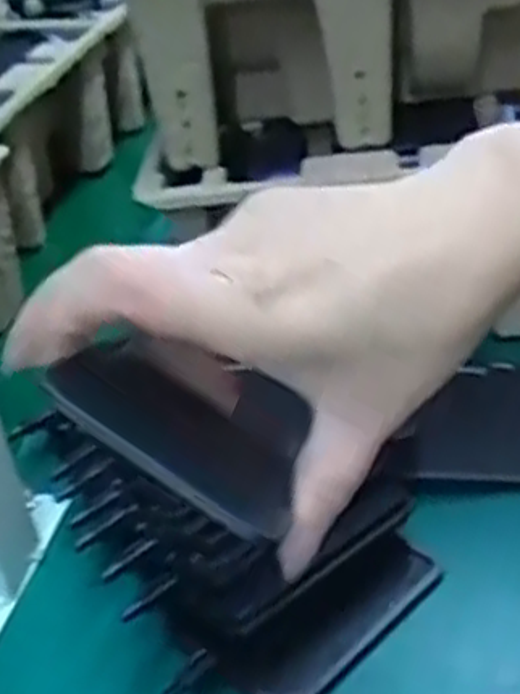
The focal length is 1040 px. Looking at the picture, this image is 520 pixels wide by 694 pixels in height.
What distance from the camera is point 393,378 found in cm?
28.6

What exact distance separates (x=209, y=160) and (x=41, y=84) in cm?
23.0

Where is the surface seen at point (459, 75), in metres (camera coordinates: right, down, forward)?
(0.107, -0.146, 0.554)

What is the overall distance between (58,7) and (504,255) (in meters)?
0.73

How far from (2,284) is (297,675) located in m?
0.35

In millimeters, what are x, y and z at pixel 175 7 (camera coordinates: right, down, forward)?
(-39, -158, 492)

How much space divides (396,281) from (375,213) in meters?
0.03

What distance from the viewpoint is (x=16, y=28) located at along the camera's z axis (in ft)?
2.74

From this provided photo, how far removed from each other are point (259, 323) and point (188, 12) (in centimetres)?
26.3

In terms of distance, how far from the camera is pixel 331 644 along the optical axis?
0.41 metres

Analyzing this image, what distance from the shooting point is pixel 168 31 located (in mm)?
498

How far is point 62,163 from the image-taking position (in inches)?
32.92

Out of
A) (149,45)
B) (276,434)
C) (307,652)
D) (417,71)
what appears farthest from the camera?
(417,71)

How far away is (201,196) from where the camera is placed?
519 mm

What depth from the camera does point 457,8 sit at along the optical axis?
0.51 m

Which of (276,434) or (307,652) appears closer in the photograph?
(276,434)

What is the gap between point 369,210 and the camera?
0.30 metres

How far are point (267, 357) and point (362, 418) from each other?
32mm

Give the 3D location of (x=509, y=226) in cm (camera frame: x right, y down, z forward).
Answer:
(6.8, -3.3, 28.1)

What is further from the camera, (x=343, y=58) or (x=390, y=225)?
(x=343, y=58)

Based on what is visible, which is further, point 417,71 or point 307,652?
point 417,71

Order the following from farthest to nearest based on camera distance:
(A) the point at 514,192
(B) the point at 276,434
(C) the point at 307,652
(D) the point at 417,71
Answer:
(D) the point at 417,71 → (C) the point at 307,652 → (B) the point at 276,434 → (A) the point at 514,192

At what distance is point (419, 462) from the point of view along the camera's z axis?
47.5 centimetres
